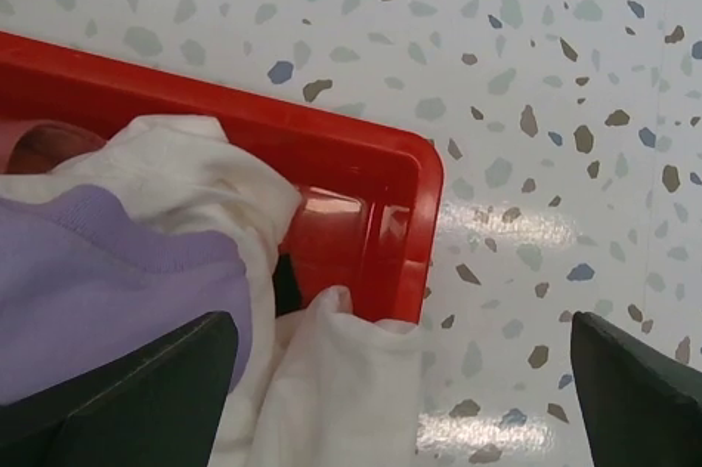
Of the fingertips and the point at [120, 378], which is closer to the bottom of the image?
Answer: The point at [120, 378]
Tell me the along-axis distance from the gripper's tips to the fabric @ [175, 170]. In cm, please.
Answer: 10 cm
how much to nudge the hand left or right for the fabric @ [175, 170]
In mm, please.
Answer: 99 mm left
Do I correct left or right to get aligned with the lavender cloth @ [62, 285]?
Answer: Left
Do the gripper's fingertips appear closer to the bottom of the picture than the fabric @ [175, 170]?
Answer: Yes
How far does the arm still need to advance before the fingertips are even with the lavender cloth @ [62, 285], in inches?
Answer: 1 in
